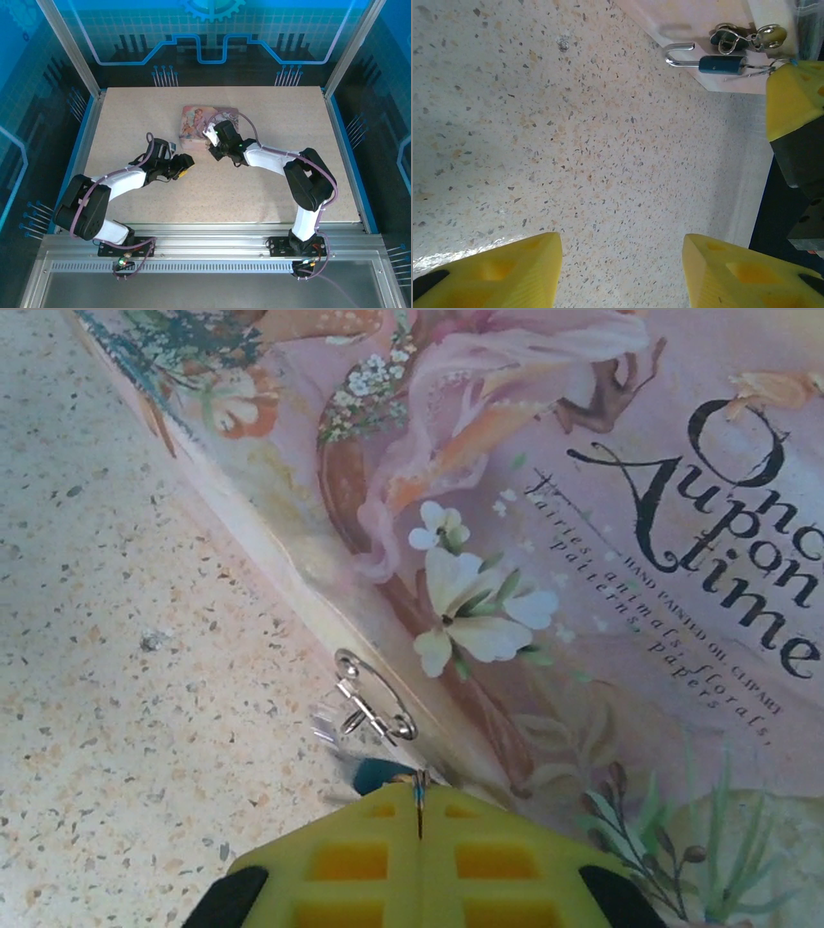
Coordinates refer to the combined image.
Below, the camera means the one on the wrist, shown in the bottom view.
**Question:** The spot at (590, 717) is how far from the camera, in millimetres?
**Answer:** 99

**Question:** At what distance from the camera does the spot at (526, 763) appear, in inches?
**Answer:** 3.6

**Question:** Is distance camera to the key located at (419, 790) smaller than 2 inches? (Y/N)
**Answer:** N

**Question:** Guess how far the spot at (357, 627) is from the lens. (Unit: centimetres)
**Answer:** 9.4

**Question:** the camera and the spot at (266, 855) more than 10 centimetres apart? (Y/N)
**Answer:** N

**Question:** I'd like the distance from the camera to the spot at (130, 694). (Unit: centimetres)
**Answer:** 16.3

